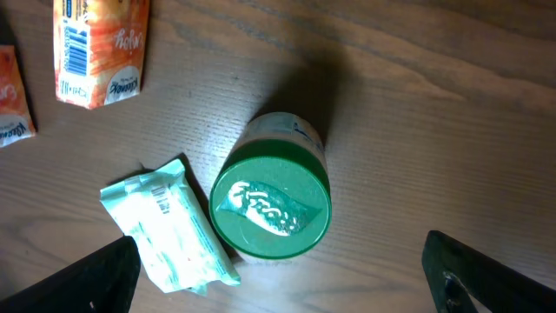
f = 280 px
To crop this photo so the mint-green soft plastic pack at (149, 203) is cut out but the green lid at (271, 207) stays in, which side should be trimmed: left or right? left
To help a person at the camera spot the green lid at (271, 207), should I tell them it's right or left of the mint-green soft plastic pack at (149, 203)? right
